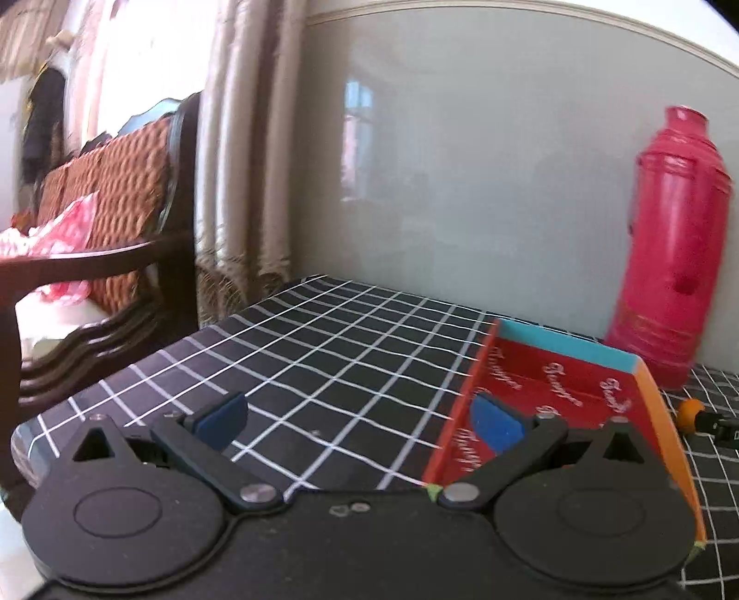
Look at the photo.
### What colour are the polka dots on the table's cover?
The table's cover doesn't have polka dots; it has a grid of pale lines.

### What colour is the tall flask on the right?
The tall flask is pinkish red.

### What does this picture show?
A gripper faces a covered table holding an open box, a tall flask and a small round fruit-like object, with a wooden seat and curtains to the left.

### Camera-to-point seen at x=106, y=207 range, in centimetres? Just the number.
70.4

### What's the camera's distance to the curtain seen at x=240, y=152, in centimetres? Just the number.
50.3

### Determine whether the surface at x=171, y=399 is positioned at a distance of less than 60 centimetres from the camera.
Yep

### Please tell me whether the surface at x=568, y=386 or the surface at x=92, y=360 is farther from the camera.
surface at x=92, y=360

